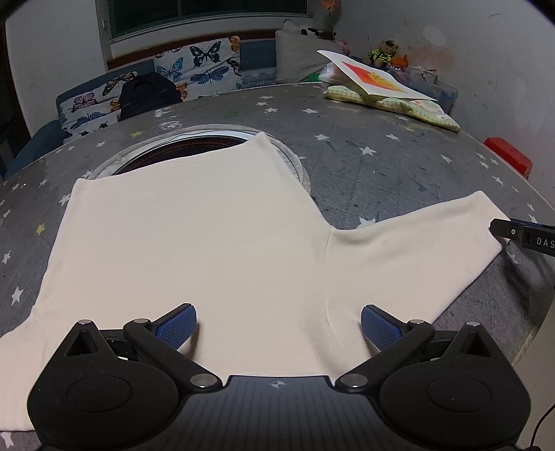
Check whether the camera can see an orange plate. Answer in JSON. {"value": false}
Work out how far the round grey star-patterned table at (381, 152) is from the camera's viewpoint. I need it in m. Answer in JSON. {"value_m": 0.328}
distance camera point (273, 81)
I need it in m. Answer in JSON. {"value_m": 1.706}
